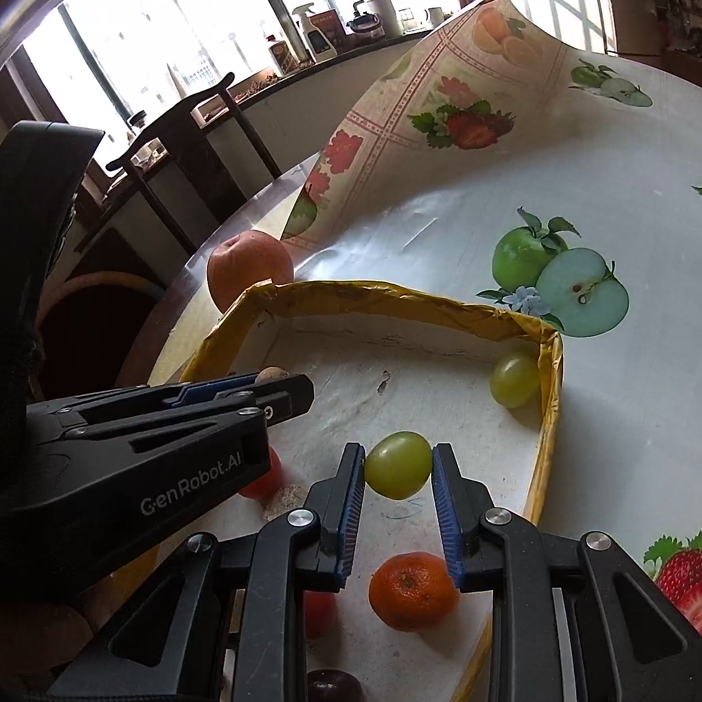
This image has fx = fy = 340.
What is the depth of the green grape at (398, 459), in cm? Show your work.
Physical span ≈ 2.4 cm
Edges: (398, 432), (398, 500)
Span in the image = 500 - 432 = 68 px
Depth = focal length · physical span / span in the image = 340 · 2.4 / 68 = 12.0 cm
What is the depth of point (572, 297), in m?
0.17
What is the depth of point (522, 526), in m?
0.07
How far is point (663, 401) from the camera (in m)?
0.13
